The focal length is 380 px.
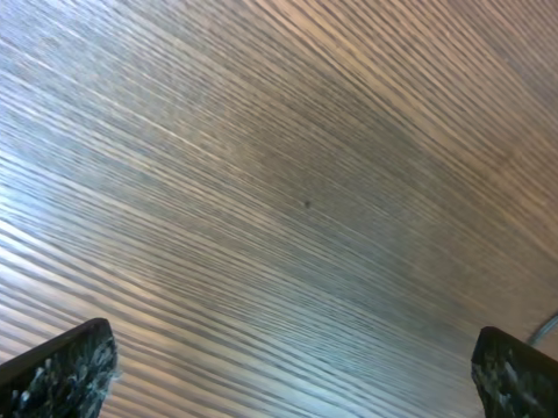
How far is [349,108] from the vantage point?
15.8cm

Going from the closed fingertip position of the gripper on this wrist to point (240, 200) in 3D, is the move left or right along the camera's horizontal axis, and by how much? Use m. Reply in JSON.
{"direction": "left", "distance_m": 0.021}

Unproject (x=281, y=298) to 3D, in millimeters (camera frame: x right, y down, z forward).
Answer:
(2, 44, 186)

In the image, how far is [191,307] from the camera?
0.18m

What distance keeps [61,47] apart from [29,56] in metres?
0.01

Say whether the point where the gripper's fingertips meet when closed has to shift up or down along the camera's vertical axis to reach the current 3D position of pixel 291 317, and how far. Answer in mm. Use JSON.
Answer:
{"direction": "down", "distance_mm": 21}

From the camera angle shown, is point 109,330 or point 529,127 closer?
point 109,330

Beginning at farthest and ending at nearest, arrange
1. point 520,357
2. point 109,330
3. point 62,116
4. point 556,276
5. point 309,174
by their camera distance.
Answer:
point 556,276, point 309,174, point 62,116, point 109,330, point 520,357

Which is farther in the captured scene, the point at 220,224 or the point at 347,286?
the point at 347,286

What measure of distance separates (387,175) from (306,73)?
59mm

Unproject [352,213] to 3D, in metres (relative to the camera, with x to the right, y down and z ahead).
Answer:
(0.035, 0.002, 0.175)

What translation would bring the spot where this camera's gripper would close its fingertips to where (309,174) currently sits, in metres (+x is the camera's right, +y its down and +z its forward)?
(0.009, -0.049, 0.070)

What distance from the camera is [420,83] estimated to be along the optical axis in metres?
0.16

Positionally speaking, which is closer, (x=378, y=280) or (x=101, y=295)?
(x=101, y=295)

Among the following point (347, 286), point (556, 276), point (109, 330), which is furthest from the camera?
point (556, 276)

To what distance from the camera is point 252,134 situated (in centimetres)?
15.5

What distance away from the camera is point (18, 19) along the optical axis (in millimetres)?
130

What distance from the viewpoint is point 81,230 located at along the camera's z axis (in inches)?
6.23

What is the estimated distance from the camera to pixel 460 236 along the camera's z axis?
190 millimetres

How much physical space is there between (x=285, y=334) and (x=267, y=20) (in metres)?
0.15

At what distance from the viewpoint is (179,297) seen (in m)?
0.18

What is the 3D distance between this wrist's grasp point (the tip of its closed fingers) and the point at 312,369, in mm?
123

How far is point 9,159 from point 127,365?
105 millimetres

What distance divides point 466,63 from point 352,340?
0.15m

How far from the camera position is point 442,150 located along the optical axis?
0.563 feet

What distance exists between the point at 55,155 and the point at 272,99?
8.5cm

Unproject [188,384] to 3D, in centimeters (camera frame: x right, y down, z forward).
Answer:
(-4.6, 9.0, 19.5)
